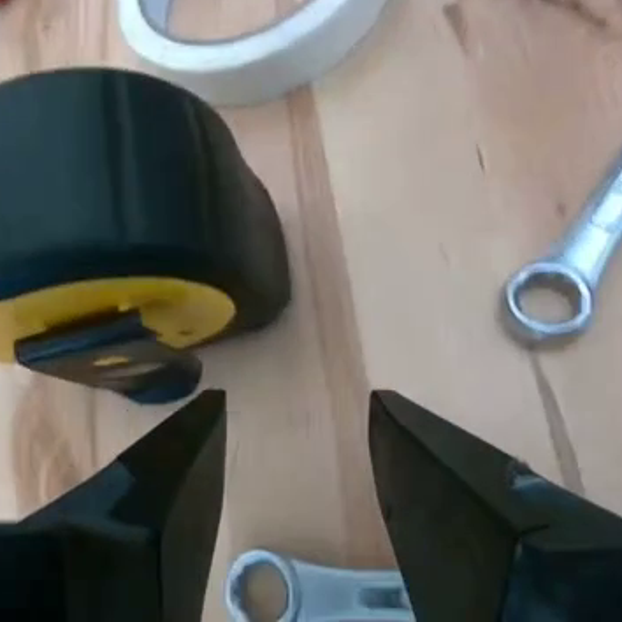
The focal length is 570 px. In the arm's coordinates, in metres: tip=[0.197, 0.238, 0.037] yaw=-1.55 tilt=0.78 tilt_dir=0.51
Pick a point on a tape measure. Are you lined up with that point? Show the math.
Tape measure: at (92, 211)
Spot straight below the gripper: (355, 428)
Error right in the picture ≈ -0.027 m
Error up in the picture ≈ 0.033 m
Picture right, in the arm's axes = (cos(yaw), sin(yaw)) = (cos(-1.55), sin(-1.55)) = (0.021, -1.000)
Picture up, in the arm's axes = (-sin(yaw), cos(yaw)) = (1.000, 0.021)
Move = error right * picture right + error up * picture up = -0.027 * (0.021, -1.000) + 0.033 * (1.000, 0.021) = (0.032, 0.028) m
Target = tip + move = (0.197, 0.238) + (0.032, 0.028) = (0.229, 0.266) m
Distance to move = sqrt(0.032^2 + 0.028^2) = 0.043 m
Lined up (within 0.02 m)? 0.043 >= 0.02, so no
